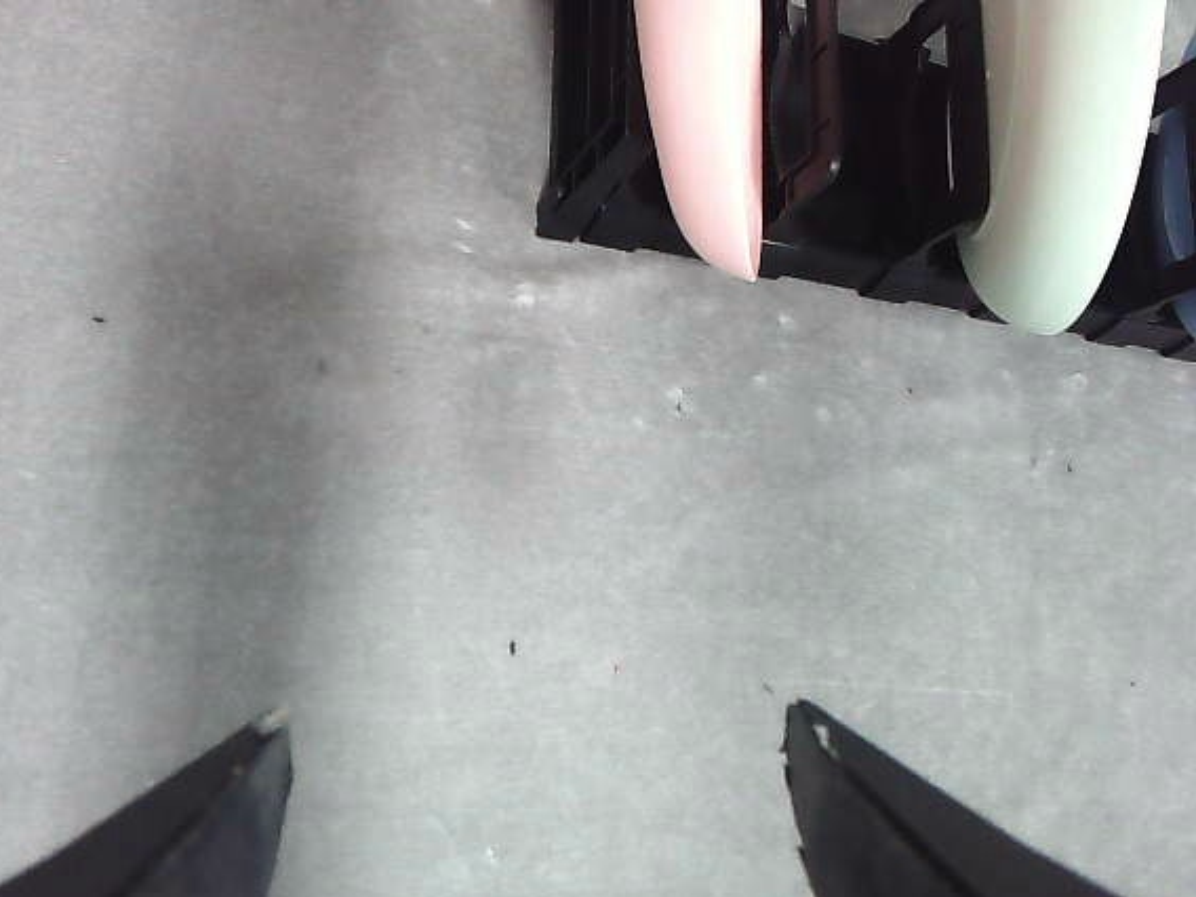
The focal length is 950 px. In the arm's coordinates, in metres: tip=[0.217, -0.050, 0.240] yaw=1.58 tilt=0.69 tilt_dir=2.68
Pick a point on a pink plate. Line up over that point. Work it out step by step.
Pink plate: at (706, 116)
Spot straight below the gripper: (314, 742)
Gap right in the picture ≈ 0.085 m
Gap up in the picture ≈ 0.174 m
Picture right, in the arm's axes = (cos(yaw), sin(yaw)) = (cos(1.58), sin(1.58)) = (-0.009, 1.000)
Picture up, in the arm's axes = (-sin(yaw), cos(yaw)) = (-1.000, -0.009)
Move = gap right * picture right + gap up * picture up = 0.085 * (-0.009, 1.000) + 0.174 * (-1.000, -0.009) = (-0.175, 0.083) m
Goal = tip + move = (0.217, -0.050) + (-0.175, 0.083) = (0.042, 0.033) m
Distance to move = sqrt((-0.175)^2 + 0.083^2) = 0.194 m
Lined up already (within 0.02 m)? 0.194 >= 0.02, so no
